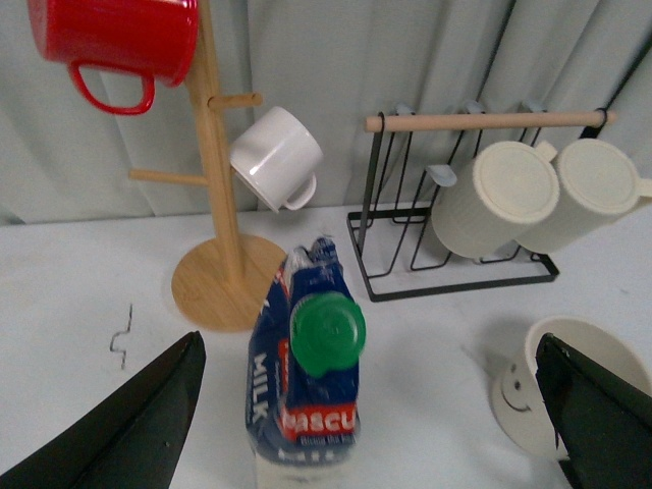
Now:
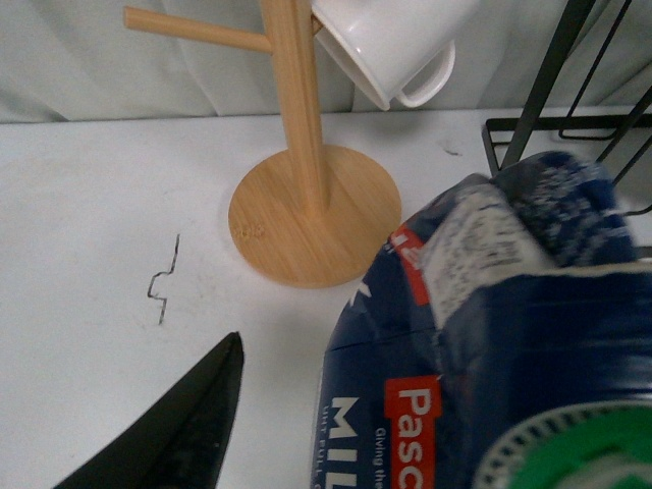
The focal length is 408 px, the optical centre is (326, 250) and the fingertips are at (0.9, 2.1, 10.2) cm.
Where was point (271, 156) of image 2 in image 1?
[200, 244]
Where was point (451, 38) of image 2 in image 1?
[311, 171]
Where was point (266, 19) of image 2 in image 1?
[205, 169]
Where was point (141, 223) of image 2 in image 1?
[99, 298]
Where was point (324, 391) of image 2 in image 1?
[250, 358]
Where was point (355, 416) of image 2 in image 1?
[265, 362]
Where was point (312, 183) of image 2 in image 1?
[233, 261]
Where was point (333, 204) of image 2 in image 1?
[247, 274]
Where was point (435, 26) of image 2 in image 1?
[300, 168]
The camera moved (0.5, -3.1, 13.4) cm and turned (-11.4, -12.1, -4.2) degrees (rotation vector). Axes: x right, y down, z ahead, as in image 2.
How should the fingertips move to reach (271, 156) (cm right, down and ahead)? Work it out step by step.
In image 1: (200, 244)
Lens distortion: small
Corrected for the turn = (200, 244) rotated by (11.4, 12.1, 4.2) degrees = (292, 157)
Parallax in x = 292 − 271 = 21 px
Pixels from centre = 292 − 326 = -34 px
Depth = (focal length × move right − pixels from centre × move ahead) ÷ parallax = (408 × 0.5 − (-34) × 13.4) ÷ 21 = (204 − (-455.6)) ÷ 21 = 659.6 ÷ 21 = 31.4 cm
Right of the camera = (x − centre x) × depth ÷ focal length = (271 − 326) × 31.4 ÷ 408 = -4.2 cm
Down from the camera = (y − centre y) × depth ÷ focal length = (156 − 250) × 31.4 ÷ 408 = -7.2 cm
From the fingertips = (right, down, depth) − fingertips = (-4.2, -7.2, 31.4) − (0.9, 2.1, 10.2) = (-5.1, -9.3, 21.2) cm
Between the fingers? no
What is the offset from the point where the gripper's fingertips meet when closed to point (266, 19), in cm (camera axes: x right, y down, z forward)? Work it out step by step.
In image 1: (205, 169)
Lens distortion: small
Corrected for the turn = (205, 169) rotated by (11.4, 12.1, 4.2) degrees = (299, 79)
Parallax in y = 79 − 19 = 60 px
Pixels from centre = 79 − 250 = -171 px
Depth = (focal length × move down − pixels from centre × move ahead) ÷ parallax = (408 × (-3.1) − (-171) × 13.4) ÷ 60 = (-1264.8 − (-2291.4)) ÷ 60 = 1026.6 ÷ 60 = 17.1 cm
Right of the camera = (x − centre x) × depth ÷ focal length = (266 − 326) × 17.1 ÷ 408 = -2.5 cm
Down from the camera = (y − centre y) × depth ÷ focal length = (19 − 250) × 17.1 ÷ 408 = -9.7 cm
From the fingertips = (right, down, depth) − fingertips = (-2.5, -9.7, 17.1) − (0.9, 2.1, 10.2) = (-3.4, -11.8, 6.9) cm
Between the fingers? no
